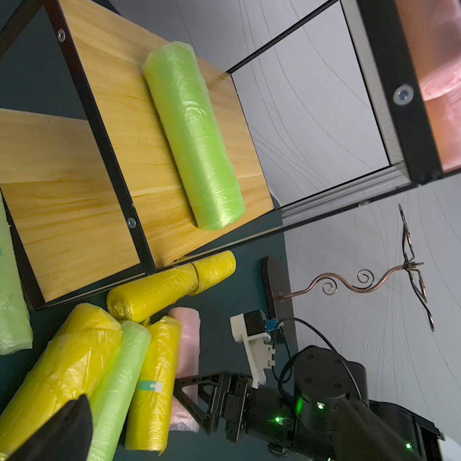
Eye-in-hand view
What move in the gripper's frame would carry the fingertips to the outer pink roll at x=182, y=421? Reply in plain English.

In the end effector's own frame, reaching the outer pink roll at x=182, y=421 takes a move of 41 mm left, 261 mm down and 180 mm forward.

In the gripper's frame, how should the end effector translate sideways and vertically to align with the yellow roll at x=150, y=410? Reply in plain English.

The alignment correction needed for the yellow roll at x=150, y=410 in the end effector's frame is 74 mm left and 219 mm down.

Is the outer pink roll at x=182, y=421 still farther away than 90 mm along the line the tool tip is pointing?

yes

